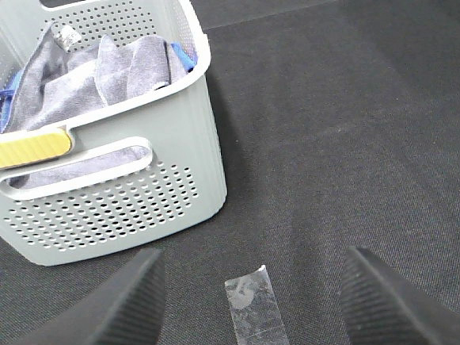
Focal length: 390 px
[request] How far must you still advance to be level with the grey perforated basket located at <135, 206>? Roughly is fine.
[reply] 24 centimeters.
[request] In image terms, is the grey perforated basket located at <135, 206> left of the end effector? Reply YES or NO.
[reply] YES.
